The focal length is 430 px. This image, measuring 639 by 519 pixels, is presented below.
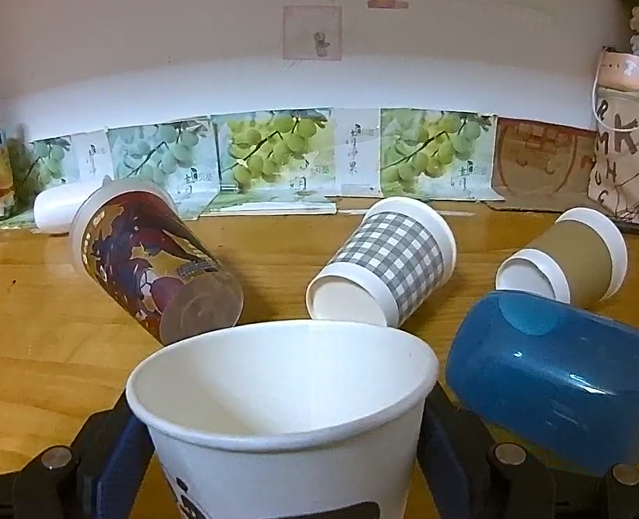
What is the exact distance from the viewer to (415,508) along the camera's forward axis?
0.145 meters

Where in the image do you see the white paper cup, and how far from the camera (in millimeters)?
(286, 469), 66 millimeters

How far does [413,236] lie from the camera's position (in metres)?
0.243

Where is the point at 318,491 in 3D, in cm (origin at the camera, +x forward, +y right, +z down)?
(6.8, 0.0, 4.1)

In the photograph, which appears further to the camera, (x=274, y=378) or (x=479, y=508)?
(x=274, y=378)

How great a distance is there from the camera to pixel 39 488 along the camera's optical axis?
60 mm

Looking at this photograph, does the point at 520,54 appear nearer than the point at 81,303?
No

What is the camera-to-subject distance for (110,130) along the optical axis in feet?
1.661

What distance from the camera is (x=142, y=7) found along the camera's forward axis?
1.452 ft

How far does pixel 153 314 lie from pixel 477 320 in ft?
0.520

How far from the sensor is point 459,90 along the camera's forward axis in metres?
0.487

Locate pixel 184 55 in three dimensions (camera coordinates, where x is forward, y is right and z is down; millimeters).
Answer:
(473, -166, -257)

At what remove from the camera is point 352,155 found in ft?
1.731

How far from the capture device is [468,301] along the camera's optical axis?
28.9cm

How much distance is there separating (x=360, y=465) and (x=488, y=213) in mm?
444

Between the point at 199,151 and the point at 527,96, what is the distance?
43.7 cm

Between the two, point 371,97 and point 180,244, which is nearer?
point 180,244

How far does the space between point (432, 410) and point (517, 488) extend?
2.9 cm
